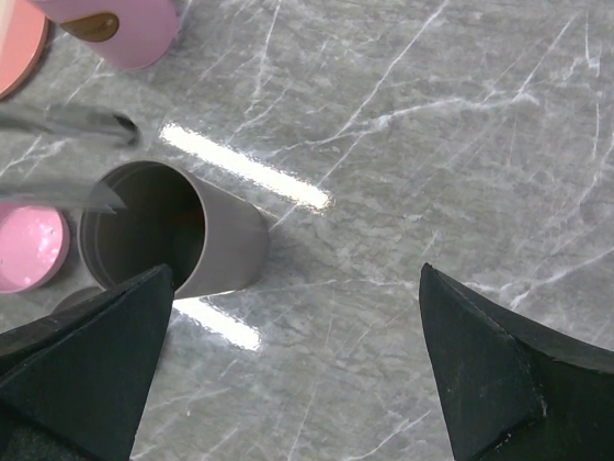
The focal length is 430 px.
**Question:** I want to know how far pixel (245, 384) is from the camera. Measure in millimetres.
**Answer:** Maybe 442 millimetres.

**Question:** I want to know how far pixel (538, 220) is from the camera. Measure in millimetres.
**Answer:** Maybe 404 millimetres.

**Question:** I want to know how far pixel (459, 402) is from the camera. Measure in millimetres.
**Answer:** Maybe 108 millimetres.

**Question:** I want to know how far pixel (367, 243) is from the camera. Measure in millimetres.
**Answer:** Maybe 432 millimetres.

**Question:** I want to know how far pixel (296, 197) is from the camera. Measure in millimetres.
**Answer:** Maybe 450 millimetres.

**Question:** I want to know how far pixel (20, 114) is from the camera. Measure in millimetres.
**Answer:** Maybe 525 millimetres.

